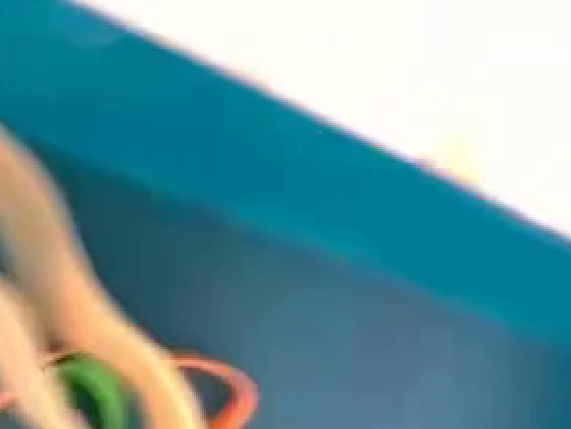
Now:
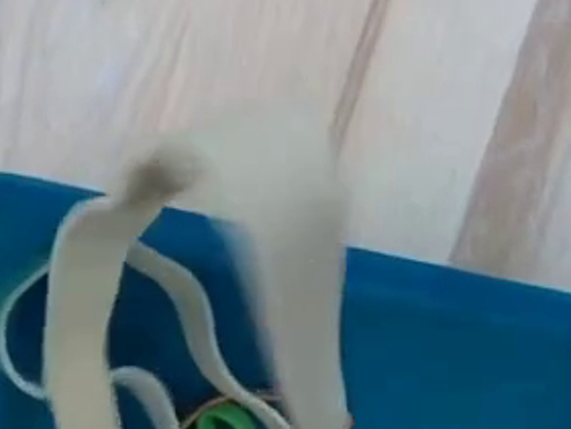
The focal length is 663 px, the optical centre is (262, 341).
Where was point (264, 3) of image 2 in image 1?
out of view
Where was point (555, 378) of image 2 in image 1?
[489, 374]
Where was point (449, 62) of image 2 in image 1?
out of view
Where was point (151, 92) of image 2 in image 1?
out of view
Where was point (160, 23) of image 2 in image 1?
out of view
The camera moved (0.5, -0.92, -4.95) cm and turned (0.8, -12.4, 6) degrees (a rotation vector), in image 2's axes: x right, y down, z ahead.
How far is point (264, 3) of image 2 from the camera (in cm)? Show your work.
Match in image 1: out of view, so can't triangulate
Depth by eye: about 17.8 cm
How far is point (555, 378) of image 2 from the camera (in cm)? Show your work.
Match in image 1: (489, 374)
Lens distortion: small
Without the rotation = (489, 374) rotated by (-0.8, 12.4, -6) degrees = (668, 353)
Shift in x = 668 - 555 = 113 px
Pixels from centre = 668 - 262 = 406 px
Depth = (focal length * move right - pixels from centre * move ahead) / shift = (663 * 0.5 - 406 * (-4.95)) / 113 = (331.5 - (-2009.7)) / 113 = 2341.2 / 113 = 20.7 cm
